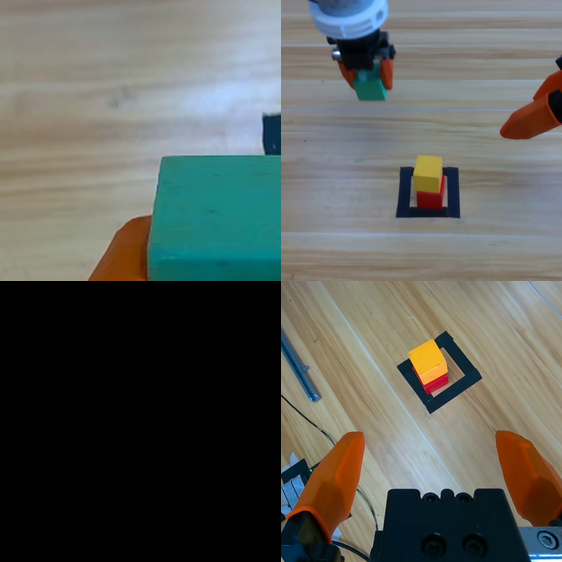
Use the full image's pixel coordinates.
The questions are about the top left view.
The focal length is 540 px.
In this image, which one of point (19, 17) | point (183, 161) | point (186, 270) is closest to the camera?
point (186, 270)

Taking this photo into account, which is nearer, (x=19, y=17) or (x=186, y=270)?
(x=186, y=270)

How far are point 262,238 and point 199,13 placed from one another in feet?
0.633

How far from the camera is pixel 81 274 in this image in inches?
13.15

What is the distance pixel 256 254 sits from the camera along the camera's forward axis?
104mm

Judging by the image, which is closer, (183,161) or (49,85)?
(183,161)

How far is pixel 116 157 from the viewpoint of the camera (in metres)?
0.309

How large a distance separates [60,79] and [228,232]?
0.665ft

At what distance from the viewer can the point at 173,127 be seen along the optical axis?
301mm

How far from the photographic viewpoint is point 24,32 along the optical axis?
0.952ft

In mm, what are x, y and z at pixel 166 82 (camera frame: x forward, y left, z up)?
(293, -15, 30)

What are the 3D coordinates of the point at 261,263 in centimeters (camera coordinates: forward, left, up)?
(10.3, -2.4, -2.5)

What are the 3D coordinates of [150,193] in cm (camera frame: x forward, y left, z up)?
(31.4, -0.6, -3.1)

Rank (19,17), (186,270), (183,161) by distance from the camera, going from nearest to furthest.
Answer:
(186,270)
(183,161)
(19,17)

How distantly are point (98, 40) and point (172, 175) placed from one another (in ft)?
0.572

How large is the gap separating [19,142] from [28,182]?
2.4cm

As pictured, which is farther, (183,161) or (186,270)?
(183,161)

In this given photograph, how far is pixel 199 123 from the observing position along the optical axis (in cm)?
29.9

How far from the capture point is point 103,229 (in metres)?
0.323

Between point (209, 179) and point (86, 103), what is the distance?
0.182m

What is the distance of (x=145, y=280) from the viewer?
0.361ft

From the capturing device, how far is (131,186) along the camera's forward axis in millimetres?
313

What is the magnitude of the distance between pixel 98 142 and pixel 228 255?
20.7 cm
